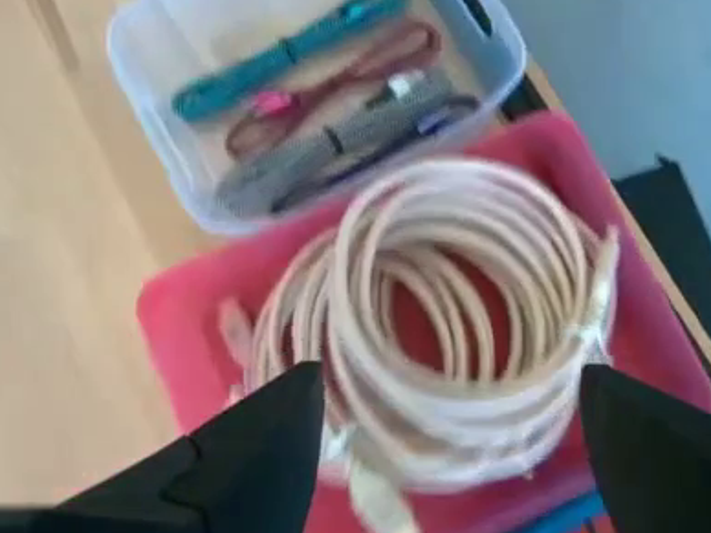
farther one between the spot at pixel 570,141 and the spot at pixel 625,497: The spot at pixel 570,141
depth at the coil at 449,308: 30.9 centimeters
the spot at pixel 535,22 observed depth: 134.6 centimeters
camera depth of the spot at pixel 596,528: 29.5 centimeters
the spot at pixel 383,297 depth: 31.6 centimeters
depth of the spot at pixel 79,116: 41.0 centimeters
